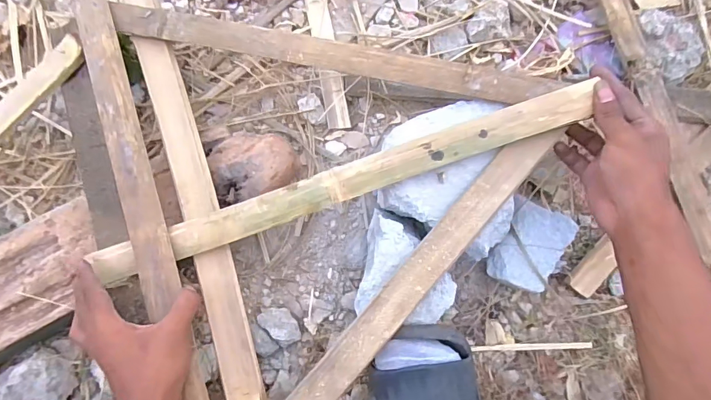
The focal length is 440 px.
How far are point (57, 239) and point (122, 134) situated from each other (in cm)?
13.6

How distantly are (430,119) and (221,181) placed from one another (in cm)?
22.8

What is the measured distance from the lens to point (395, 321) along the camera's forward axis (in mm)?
399

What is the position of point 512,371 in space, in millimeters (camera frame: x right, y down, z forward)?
(172, 189, 487)

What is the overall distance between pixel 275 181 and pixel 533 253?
28.6cm

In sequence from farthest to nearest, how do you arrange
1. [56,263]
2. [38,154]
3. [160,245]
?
[38,154] → [56,263] → [160,245]

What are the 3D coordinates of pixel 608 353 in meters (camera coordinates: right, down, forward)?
(0.274, 0.168, 0.486)

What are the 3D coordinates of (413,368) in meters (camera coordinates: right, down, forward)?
(0.054, 0.161, 0.416)

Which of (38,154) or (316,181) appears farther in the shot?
(38,154)

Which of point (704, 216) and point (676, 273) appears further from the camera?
point (704, 216)

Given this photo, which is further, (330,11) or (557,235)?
(330,11)

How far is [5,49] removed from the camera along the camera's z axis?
1.627ft

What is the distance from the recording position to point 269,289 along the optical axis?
495mm

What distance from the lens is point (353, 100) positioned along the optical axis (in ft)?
1.717

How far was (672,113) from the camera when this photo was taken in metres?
0.489

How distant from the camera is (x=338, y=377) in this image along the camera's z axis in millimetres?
391

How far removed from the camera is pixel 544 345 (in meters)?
0.489

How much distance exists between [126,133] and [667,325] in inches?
18.87

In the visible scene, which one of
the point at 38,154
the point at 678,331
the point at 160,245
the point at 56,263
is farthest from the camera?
the point at 38,154

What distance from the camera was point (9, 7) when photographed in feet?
1.654

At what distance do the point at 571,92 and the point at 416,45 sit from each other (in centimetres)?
19.0

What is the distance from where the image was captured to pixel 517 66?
0.509 m

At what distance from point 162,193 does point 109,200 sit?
2.01 inches
